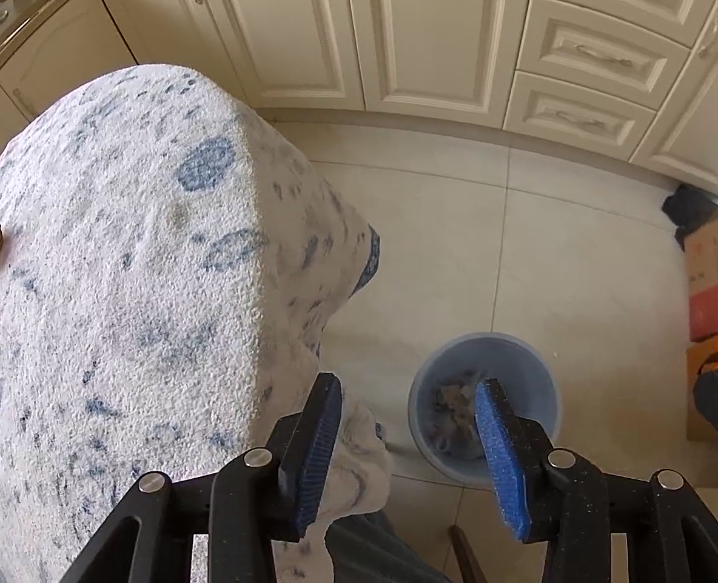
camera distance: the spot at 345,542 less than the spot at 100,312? nope
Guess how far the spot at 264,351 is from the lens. 0.154 m
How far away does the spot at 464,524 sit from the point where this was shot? 0.684 m
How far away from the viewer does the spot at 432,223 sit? 0.967 m
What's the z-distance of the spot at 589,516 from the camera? 0.051 m
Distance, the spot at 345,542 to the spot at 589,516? 0.341 m
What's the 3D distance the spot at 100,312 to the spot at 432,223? 0.882 m
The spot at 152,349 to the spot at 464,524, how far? 0.777 m
